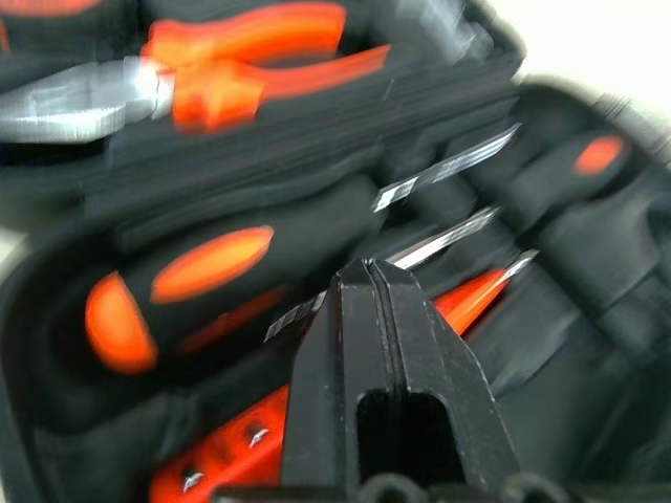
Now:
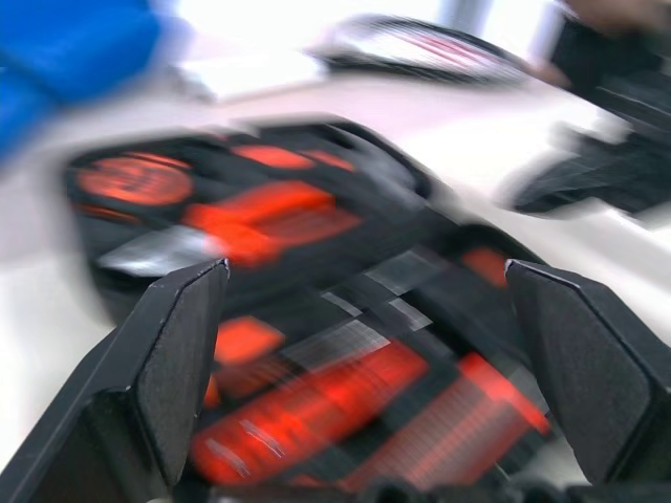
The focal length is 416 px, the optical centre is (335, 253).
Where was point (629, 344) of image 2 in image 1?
on the gripper
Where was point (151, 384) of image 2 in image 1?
on the gripper
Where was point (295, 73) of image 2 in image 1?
out of view
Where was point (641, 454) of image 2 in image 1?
on the gripper
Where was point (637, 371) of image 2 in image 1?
on the gripper
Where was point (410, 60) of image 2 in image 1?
out of view
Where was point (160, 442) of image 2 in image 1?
on the gripper
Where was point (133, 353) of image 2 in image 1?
on the gripper
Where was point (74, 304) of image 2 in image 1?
out of view
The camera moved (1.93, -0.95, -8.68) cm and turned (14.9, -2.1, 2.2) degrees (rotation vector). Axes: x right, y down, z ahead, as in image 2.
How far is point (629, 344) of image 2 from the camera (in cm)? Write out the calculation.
Same point in image 1: it moves with the camera, so can't triangulate
Depth by eye ≈ 6.4 cm
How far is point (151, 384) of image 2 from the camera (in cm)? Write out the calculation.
Same point in image 1: it moves with the camera, so can't triangulate
Depth by eye ≈ 6.2 cm
